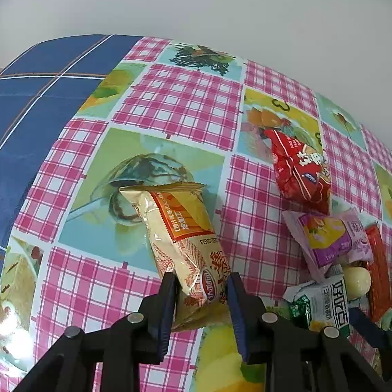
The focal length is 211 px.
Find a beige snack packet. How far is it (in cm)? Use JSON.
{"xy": [186, 243], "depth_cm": 10.8}
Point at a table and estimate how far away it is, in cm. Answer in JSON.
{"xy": [180, 103], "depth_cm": 19.5}
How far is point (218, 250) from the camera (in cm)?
11.8
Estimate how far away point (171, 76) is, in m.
0.21
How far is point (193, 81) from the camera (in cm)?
21.1
